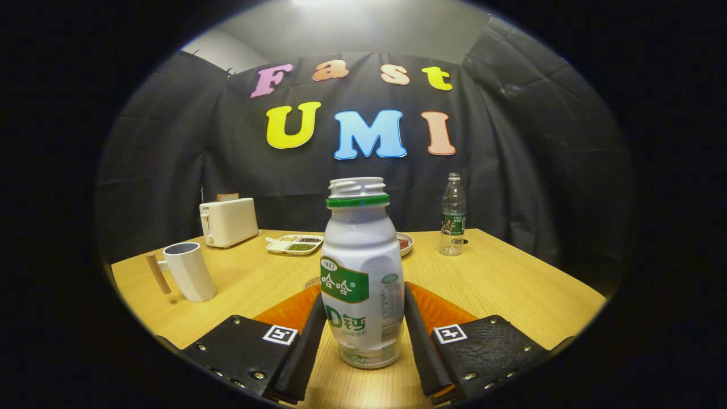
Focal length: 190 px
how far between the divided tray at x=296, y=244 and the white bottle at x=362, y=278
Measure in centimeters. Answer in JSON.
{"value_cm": 47.6}
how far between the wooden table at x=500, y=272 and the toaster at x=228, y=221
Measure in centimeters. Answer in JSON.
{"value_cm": 79.7}
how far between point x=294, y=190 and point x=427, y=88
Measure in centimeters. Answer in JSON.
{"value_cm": 99.1}
